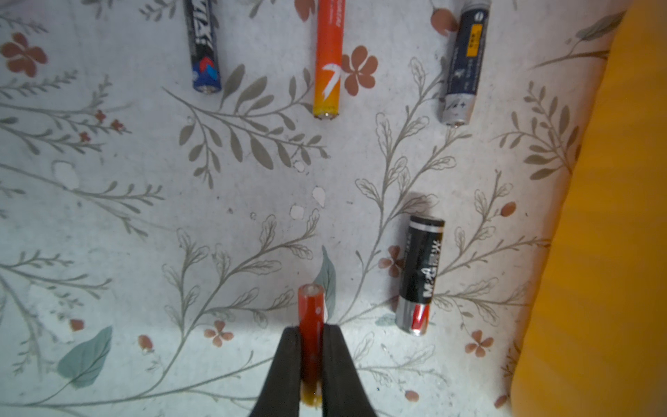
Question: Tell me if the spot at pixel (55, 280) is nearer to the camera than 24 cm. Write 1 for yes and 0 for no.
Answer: 1

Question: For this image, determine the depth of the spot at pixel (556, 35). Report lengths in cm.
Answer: 9.8

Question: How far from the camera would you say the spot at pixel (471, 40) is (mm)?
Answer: 89

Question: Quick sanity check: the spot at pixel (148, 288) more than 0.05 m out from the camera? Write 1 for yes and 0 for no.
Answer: 1

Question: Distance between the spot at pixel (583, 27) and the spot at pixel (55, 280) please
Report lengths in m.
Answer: 0.247

